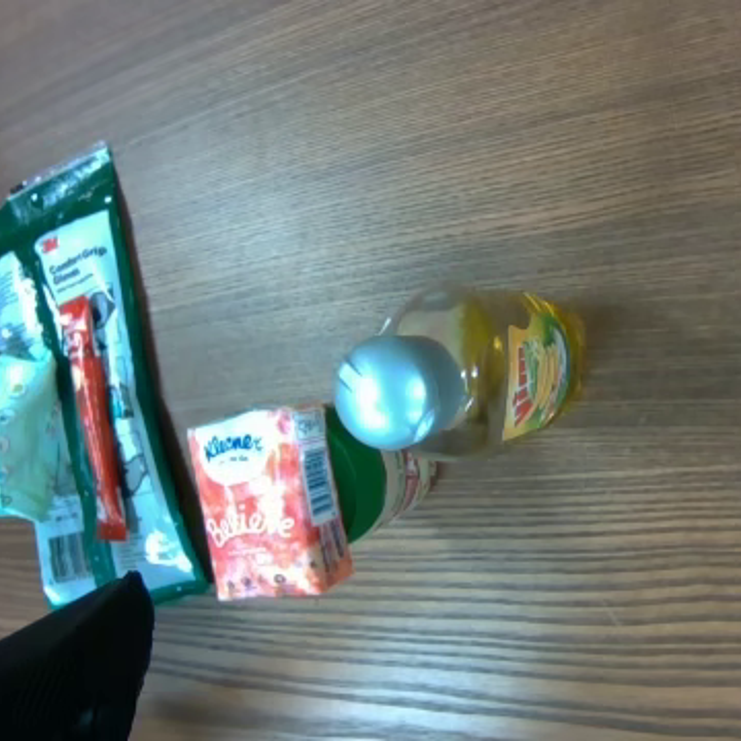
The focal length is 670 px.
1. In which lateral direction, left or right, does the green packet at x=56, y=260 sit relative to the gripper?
Pretty sure it's left.
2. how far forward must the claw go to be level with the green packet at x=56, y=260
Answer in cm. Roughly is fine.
34 cm along the approach axis.
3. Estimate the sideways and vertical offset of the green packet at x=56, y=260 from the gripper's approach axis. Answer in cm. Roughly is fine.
It's 27 cm left and 4 cm down in the gripper's frame.
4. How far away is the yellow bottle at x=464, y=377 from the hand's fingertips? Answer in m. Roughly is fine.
Close to 0.11 m.
